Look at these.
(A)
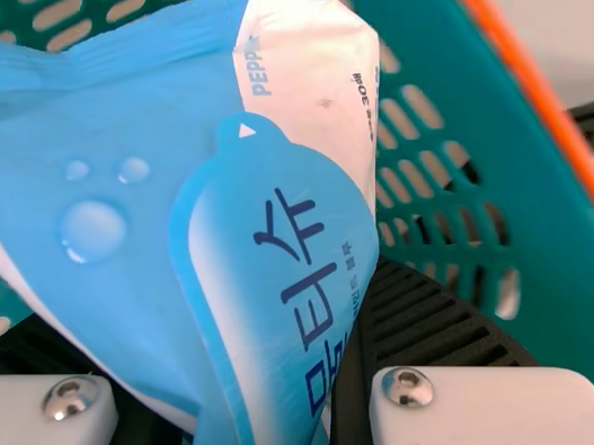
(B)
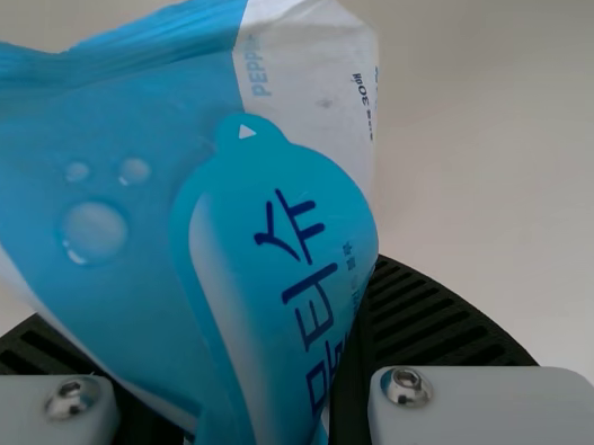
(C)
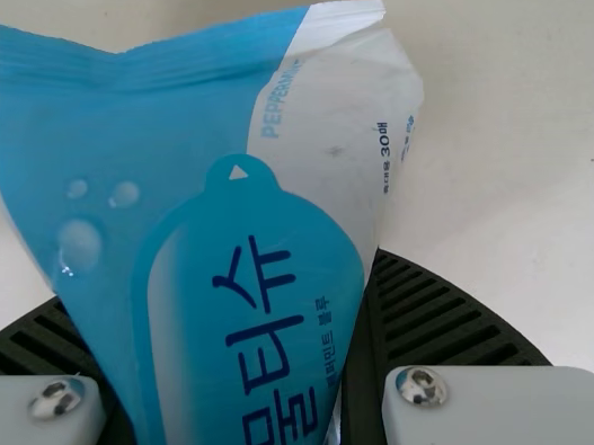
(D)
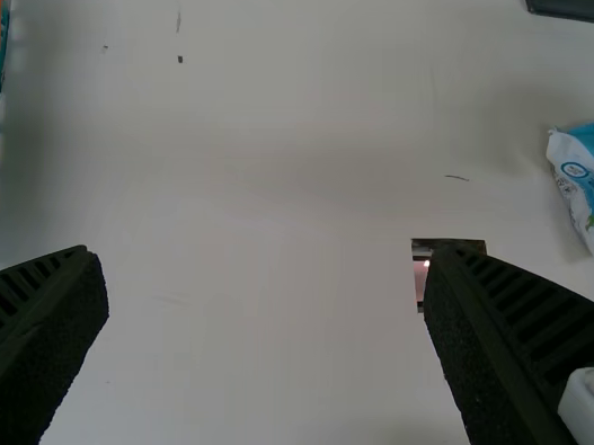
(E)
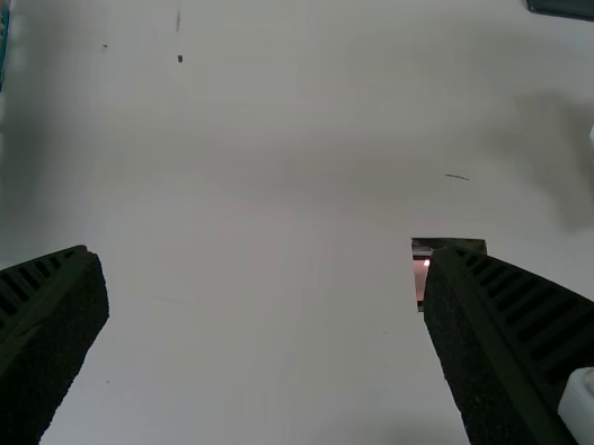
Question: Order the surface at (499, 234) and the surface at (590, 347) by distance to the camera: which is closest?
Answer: The surface at (590, 347).

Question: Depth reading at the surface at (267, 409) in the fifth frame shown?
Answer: 30.7 centimetres.

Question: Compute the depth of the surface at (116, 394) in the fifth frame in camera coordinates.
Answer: 28.9 centimetres.

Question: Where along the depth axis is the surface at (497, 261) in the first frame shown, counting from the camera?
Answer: 21.3 centimetres.

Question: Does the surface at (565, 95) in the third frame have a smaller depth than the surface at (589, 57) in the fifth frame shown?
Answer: Yes.

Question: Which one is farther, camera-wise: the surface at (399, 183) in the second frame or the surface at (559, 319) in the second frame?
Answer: The surface at (559, 319) in the second frame.

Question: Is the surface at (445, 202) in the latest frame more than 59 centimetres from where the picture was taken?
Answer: No.

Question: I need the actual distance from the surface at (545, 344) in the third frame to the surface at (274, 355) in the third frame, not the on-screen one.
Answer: 11.3 centimetres.

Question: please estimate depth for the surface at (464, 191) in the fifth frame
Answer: 38.6 centimetres.

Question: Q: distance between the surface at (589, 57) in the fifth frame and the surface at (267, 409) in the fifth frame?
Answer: 47.9 centimetres.

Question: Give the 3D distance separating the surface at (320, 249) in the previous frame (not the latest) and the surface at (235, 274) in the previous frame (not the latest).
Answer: 6.9 centimetres.

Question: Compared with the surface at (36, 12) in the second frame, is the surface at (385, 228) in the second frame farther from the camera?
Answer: Yes.

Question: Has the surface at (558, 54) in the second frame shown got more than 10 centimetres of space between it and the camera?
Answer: Yes.

